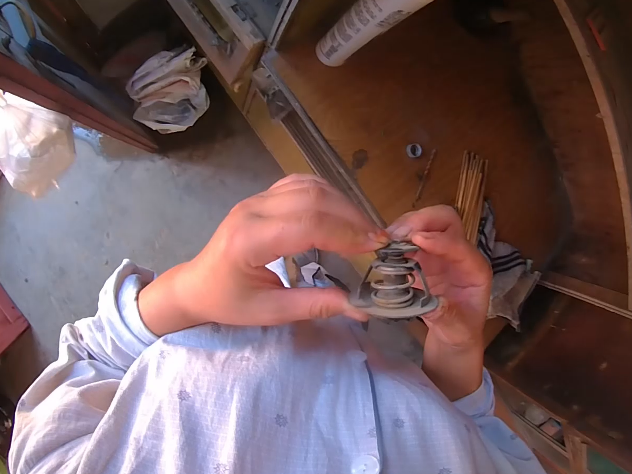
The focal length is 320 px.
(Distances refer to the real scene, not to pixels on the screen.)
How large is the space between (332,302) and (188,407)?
10.8 centimetres

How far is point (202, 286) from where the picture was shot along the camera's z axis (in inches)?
7.45

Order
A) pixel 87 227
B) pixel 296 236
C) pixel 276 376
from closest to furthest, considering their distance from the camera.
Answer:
pixel 296 236, pixel 276 376, pixel 87 227

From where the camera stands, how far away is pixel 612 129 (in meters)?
0.286

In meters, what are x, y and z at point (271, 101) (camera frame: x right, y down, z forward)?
(-0.102, -0.296, 0.662)

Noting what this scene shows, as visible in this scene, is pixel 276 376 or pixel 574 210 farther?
pixel 574 210

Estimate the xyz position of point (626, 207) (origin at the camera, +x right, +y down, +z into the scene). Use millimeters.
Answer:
(495, -52, 336)

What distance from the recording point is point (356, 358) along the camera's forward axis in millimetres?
243

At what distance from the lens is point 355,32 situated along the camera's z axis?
35.5cm

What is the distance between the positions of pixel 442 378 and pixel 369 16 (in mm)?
408

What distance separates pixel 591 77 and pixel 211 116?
4.324 ft

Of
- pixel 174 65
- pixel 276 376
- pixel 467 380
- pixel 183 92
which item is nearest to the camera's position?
pixel 276 376

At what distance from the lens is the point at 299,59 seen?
46.4 centimetres

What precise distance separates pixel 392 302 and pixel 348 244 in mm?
42

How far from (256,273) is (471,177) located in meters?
0.554

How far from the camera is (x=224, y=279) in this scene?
6.94 inches

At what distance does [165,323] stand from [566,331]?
84.8cm

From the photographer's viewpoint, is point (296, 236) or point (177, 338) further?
point (177, 338)

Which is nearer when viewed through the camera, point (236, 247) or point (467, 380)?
point (236, 247)

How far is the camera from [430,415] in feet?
0.641

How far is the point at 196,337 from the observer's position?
0.743 feet

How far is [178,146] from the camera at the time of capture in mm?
1232

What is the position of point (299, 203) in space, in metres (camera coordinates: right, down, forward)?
(-0.009, -0.017, 0.170)
